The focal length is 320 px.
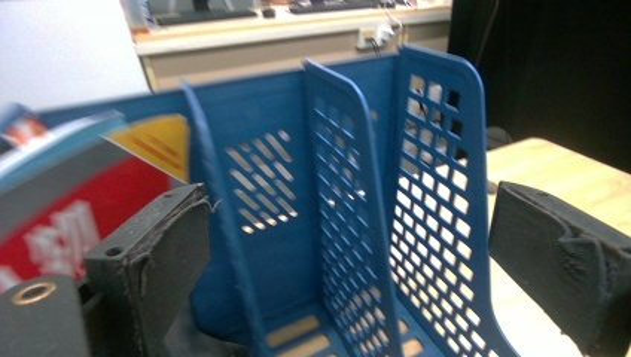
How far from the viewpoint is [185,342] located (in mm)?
295

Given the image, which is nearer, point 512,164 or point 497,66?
point 512,164

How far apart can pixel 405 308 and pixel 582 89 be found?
139.7cm

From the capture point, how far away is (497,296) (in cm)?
37.2

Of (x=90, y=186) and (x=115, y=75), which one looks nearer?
(x=90, y=186)

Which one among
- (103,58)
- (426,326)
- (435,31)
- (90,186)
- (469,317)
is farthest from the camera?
(435,31)

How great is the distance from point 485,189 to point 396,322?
10.7cm

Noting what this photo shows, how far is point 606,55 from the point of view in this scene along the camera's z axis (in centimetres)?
115.4

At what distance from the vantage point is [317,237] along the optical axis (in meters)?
0.307

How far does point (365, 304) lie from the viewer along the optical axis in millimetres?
249

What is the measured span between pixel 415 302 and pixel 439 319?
0.035 meters

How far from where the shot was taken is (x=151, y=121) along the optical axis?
0.665 ft

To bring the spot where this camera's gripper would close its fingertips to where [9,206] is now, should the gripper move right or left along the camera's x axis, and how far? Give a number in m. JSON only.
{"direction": "left", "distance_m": 0.138}

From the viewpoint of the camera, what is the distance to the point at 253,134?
24.0cm

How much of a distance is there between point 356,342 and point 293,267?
9.0 centimetres

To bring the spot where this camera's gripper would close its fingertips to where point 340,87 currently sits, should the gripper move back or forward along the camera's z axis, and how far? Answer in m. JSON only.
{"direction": "forward", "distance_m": 0.075}

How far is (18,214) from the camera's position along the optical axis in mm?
138

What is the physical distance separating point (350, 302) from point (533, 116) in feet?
5.299

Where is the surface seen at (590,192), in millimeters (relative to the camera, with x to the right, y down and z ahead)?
(451, 23, 527)

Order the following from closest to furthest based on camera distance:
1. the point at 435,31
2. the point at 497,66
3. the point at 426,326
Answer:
the point at 426,326 → the point at 497,66 → the point at 435,31

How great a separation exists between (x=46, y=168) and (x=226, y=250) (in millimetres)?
153

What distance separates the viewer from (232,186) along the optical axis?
25.2cm

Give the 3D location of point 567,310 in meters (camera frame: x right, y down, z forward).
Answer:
(0.054, 0.028, 0.068)

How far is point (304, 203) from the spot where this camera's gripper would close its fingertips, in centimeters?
17.5

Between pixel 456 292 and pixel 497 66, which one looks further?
pixel 497 66

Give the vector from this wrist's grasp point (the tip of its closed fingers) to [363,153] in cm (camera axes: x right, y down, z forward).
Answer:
(1.8, -2.1, 7.0)

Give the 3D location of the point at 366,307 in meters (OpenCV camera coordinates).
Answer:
(0.039, 0.098, 0.246)
